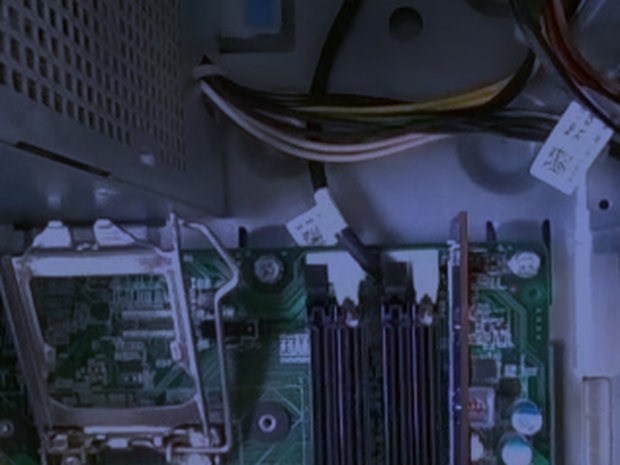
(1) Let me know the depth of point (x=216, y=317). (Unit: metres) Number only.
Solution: 0.210
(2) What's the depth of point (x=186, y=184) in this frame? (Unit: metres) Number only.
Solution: 0.193
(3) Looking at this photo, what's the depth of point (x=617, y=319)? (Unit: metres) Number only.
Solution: 0.213
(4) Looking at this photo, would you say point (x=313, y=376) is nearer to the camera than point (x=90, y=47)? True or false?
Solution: False
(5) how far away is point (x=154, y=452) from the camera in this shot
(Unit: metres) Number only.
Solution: 0.220
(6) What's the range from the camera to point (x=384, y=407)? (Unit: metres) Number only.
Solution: 0.209
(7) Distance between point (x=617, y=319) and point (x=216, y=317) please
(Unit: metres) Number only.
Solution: 0.113
